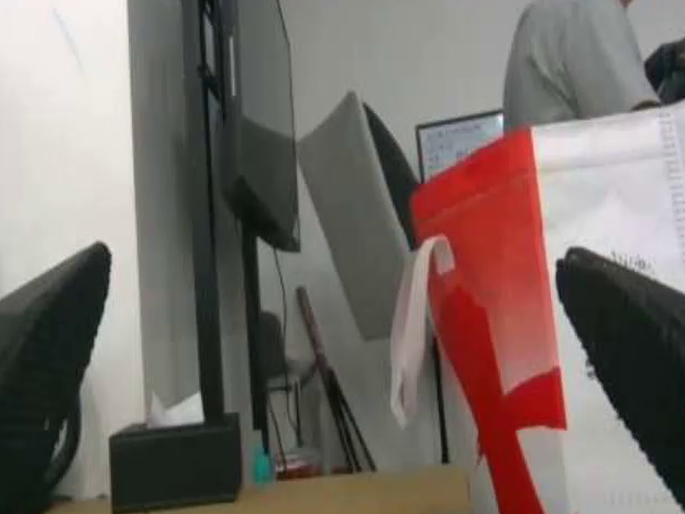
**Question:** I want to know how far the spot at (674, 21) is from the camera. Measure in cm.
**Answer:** 294.7 cm

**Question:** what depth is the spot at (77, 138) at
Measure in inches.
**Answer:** 38.7 in

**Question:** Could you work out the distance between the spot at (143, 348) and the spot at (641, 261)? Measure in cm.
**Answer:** 85.4 cm

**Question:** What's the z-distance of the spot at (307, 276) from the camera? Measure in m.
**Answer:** 3.008 m

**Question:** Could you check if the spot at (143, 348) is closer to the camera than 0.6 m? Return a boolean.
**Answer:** false

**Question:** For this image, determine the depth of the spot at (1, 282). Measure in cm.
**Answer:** 95.6 cm

